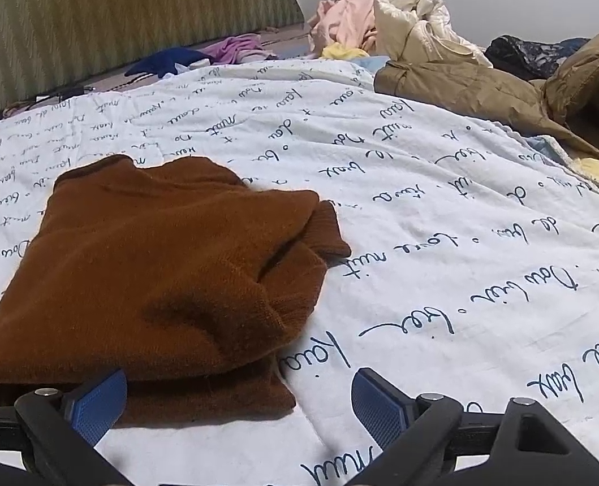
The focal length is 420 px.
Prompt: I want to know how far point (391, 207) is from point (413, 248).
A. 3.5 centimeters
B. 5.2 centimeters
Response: B

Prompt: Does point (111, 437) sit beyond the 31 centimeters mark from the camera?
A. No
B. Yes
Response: A

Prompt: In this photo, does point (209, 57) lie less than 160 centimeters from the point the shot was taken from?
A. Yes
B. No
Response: A

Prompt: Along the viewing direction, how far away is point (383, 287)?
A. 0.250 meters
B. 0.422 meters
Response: A

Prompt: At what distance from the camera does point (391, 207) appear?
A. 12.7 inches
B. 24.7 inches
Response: A

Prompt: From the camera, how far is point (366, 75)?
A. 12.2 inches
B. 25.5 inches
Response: B

